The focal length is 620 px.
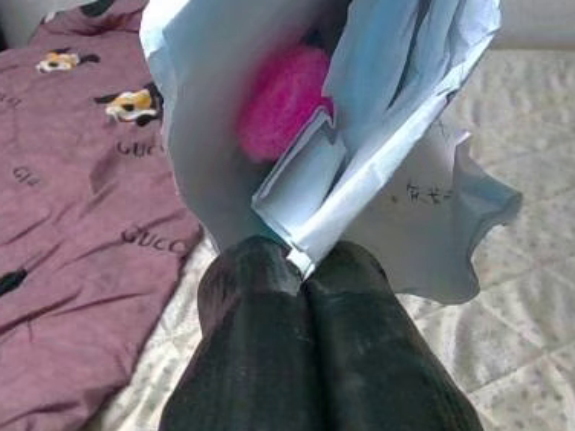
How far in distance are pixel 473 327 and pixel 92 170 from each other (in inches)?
21.96

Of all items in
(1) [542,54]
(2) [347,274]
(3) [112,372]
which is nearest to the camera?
(2) [347,274]

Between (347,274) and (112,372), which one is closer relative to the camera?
(347,274)

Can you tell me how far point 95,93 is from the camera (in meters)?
1.128

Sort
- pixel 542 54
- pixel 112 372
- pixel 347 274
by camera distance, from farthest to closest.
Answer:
pixel 542 54, pixel 112 372, pixel 347 274

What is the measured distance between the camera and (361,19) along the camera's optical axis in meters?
0.102

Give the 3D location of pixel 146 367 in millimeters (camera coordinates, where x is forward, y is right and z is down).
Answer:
(596, -139, 148)

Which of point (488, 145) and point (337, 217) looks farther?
point (488, 145)

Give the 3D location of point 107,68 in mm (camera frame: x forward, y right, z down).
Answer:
(1235, -360, -292)

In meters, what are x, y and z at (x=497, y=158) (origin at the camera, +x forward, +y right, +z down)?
(0.889, 0.287, -0.078)

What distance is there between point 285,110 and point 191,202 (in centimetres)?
2.2

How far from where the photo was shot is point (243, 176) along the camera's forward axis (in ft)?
0.360

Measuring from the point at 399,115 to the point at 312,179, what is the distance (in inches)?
0.67

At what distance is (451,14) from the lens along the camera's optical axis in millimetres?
100

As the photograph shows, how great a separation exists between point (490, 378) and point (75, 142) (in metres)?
0.713

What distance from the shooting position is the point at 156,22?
8.3 cm

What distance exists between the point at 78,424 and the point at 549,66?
0.998 metres

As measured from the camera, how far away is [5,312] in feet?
2.165

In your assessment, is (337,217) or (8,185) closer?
(337,217)

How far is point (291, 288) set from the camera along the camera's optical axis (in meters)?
0.084

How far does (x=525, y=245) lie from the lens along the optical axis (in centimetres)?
72.4

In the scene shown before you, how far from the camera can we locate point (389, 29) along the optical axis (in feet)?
0.334

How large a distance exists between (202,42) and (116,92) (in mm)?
1104
